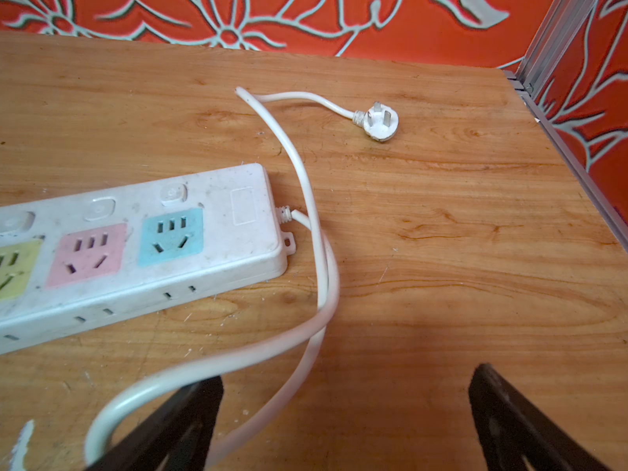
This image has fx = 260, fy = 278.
Q1. With a barrier placed midway between the plug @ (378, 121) and the white power strip, which side of it in the image, right or left, would the arm reach to grab the plug?
A1. right

Q2. If I tell you to grab whichever is farther right in the image, which do you take, the plug or the white power strip?
A2. the plug

Q3. Suppose the lens is sharp at the distance of the white power strip. Is the plug blurry from being behind the focus or in front of the focus?
A3. behind the focus

